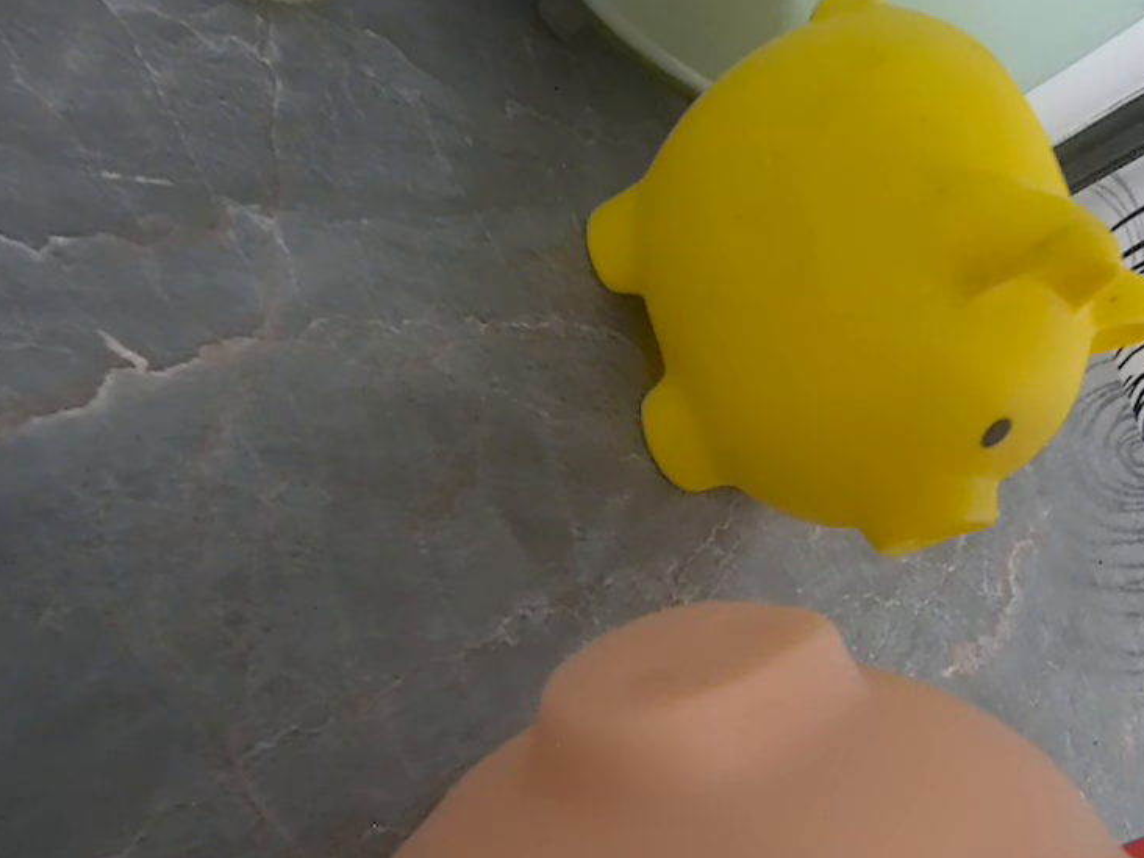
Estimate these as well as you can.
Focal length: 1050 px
Checking: how far is the yellow plastic pig from my camera right now? Tell me briefly.
Around 21.8 centimetres.

is the yellow plastic pig thinner than 6 centimetres across
Return a boolean.
False

